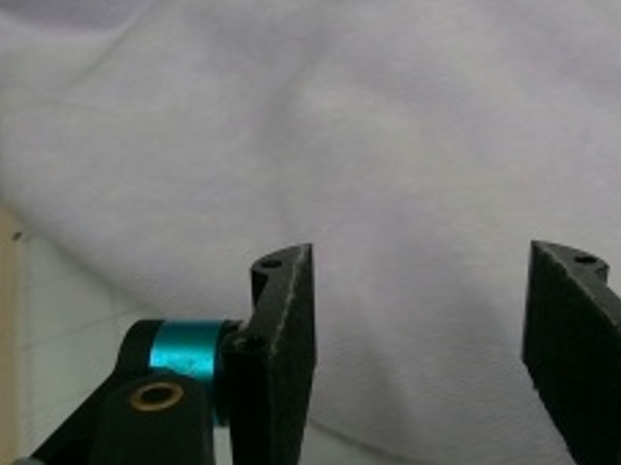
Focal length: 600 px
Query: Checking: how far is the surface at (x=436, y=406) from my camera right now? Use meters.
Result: 0.130 meters
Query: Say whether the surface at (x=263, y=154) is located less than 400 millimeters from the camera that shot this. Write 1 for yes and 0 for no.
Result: 1
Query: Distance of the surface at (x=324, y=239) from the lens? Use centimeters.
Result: 16.5 centimeters
